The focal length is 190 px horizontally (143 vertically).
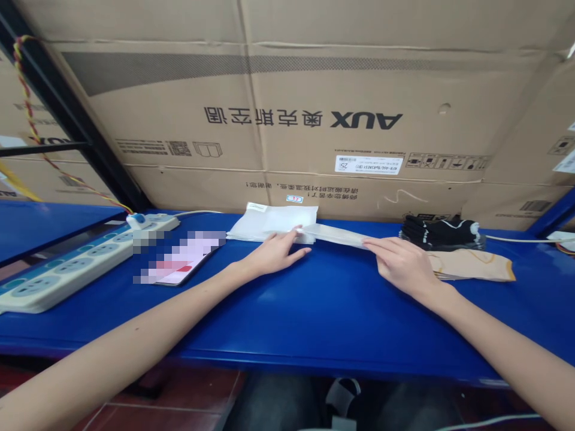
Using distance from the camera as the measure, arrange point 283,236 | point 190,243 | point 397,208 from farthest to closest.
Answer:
1. point 190,243
2. point 397,208
3. point 283,236

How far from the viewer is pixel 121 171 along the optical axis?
58.2cm

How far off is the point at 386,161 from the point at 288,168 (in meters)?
0.22

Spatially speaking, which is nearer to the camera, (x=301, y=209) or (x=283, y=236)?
(x=283, y=236)

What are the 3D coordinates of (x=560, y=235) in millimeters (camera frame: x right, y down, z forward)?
(709, 69, 381)

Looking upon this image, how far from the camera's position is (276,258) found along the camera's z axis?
1.132ft

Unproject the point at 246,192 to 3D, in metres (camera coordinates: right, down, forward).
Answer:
(-0.106, -0.081, 0.546)

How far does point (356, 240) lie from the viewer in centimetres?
33.8

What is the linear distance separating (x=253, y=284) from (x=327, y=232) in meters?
0.18

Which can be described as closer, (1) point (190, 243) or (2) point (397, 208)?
(2) point (397, 208)

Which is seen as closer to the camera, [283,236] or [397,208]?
[283,236]

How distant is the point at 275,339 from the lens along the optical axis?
267 mm

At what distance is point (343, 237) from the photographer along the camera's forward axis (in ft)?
1.18

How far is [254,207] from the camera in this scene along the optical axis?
52.9 centimetres

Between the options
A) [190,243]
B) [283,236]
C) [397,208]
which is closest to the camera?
[283,236]

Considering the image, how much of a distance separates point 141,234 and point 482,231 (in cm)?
86.4

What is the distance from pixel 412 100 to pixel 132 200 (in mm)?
749

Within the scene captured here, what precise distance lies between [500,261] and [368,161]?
14.80 inches

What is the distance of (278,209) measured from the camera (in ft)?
1.73

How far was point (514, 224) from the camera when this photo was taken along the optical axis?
440mm

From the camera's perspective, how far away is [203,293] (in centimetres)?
28.3

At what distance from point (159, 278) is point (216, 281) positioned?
0.13 meters

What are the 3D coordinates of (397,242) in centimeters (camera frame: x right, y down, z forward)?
(16.9, 5.5, 26.8)
